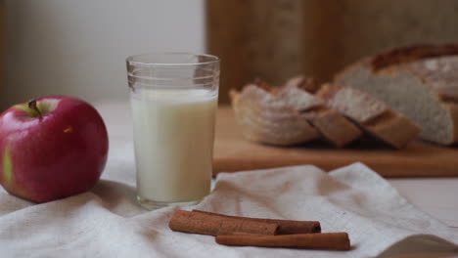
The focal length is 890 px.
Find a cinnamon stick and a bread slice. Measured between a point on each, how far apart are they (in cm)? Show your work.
Cinnamon stick: pixel (290, 240), depth ≈ 63.0 cm
Bread slice: pixel (370, 114), depth ≈ 87.5 cm
Gap in the image plane ≈ 13.3 cm
Depth gap = 87.5 − 63.0 = 24.5 cm
Straight-line distance = √(gap in the image plane² + depth gap²) = √(13.3² + 24.5²) = 27.9 cm
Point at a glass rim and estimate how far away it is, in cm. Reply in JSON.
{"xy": [171, 54], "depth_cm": 73.8}
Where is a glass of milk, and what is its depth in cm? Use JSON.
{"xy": [173, 125], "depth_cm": 71.1}
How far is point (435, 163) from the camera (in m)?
0.838
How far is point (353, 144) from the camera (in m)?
0.915
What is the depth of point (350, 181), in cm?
79.2
